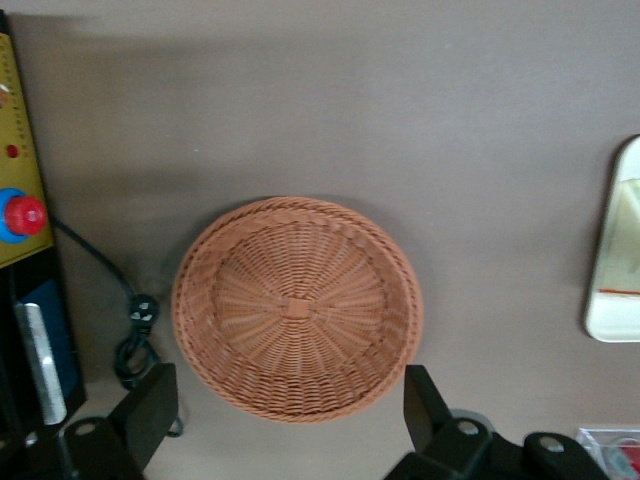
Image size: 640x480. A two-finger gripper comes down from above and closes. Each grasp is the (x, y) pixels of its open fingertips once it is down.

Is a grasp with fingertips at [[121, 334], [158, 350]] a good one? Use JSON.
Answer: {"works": false, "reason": "slips"}

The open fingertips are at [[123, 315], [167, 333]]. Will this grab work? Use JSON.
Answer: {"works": true}

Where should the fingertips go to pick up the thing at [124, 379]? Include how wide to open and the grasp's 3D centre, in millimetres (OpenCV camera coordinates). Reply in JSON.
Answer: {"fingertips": [[125, 320], [162, 337]], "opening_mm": 52, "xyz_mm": [-238, 112, 514]}

